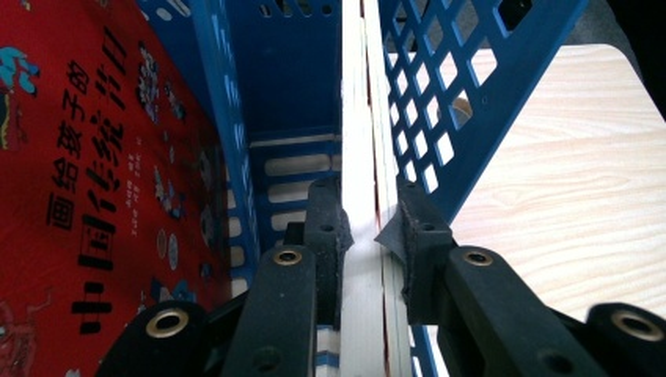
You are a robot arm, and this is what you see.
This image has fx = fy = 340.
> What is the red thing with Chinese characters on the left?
A book
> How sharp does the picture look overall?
A bit soft and grainy
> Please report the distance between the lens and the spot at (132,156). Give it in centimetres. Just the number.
13.6
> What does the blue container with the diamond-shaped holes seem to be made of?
Plastic
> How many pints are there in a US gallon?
There are eight pints in a US gallon.
